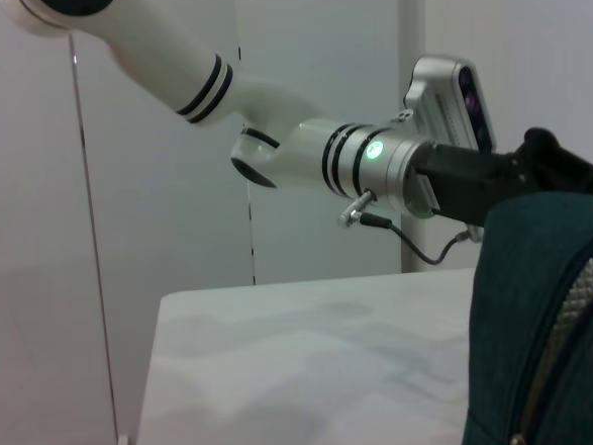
Depth of point (267, 252) from the viewer, in meters? A rough figure will do. Leave out the unit.
Answer:
1.5
What's farther from the viewpoint: point (395, 438) or point (193, 248)?
Answer:
point (193, 248)
How much distance separates the camera from point (509, 53), in meters? A rough figure will do. Leave out the unit.
Answer:
1.0
